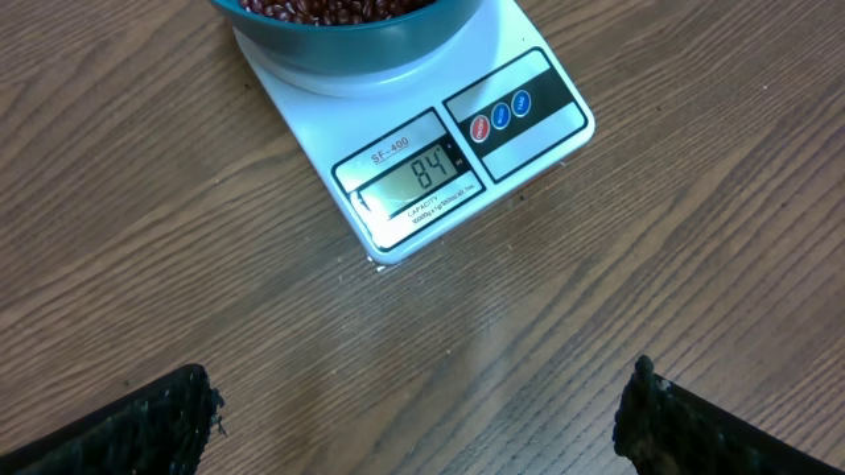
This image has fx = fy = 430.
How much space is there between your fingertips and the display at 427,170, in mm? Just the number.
156

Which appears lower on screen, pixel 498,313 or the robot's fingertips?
the robot's fingertips

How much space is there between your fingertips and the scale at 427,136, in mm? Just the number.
167

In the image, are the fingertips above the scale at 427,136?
no

